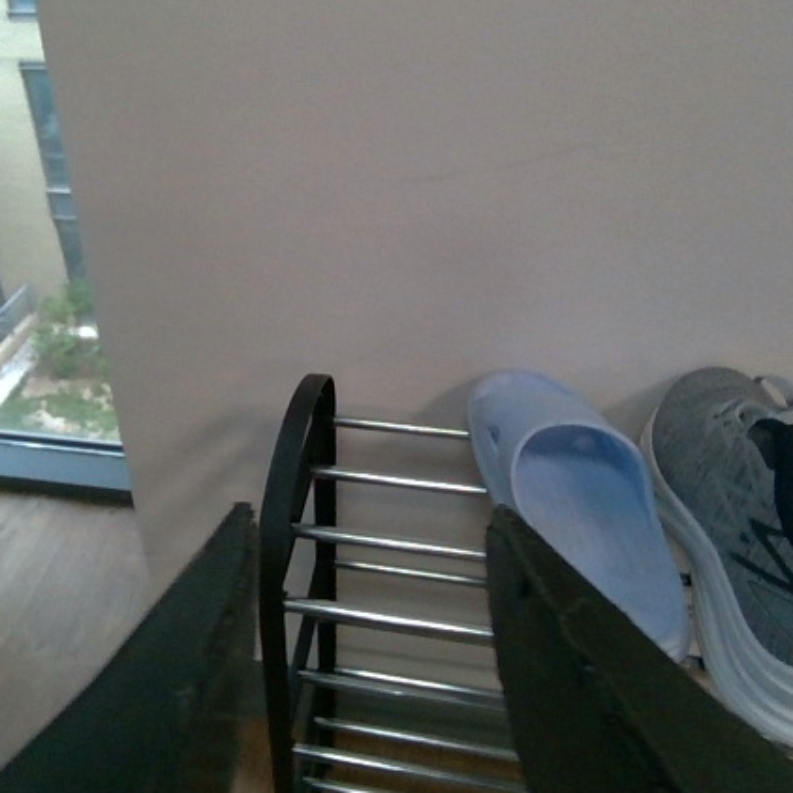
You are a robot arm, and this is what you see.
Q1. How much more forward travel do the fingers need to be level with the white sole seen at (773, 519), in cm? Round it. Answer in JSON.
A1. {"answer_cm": 20}

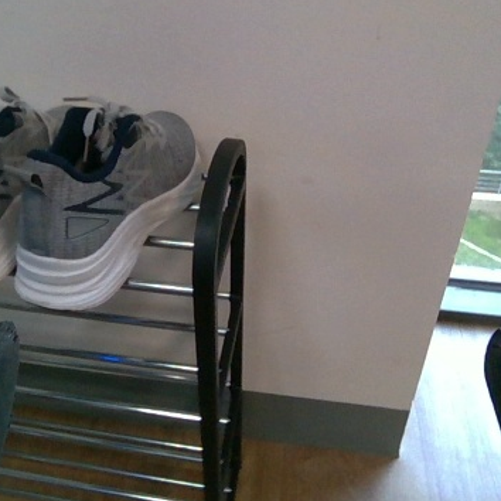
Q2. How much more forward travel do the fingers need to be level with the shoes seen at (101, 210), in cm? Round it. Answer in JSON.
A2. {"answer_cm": 29}

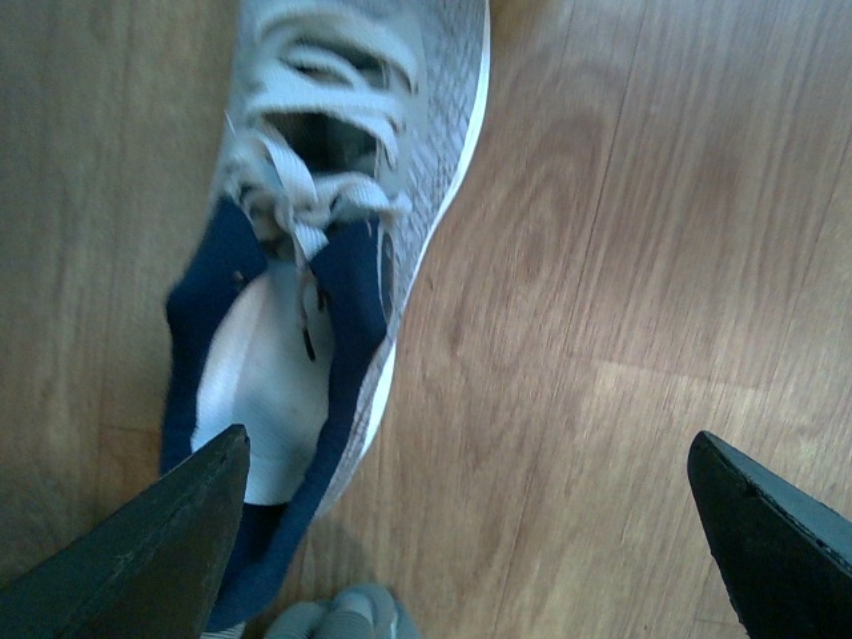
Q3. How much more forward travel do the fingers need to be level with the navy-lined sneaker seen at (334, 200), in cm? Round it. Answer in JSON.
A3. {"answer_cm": 6}

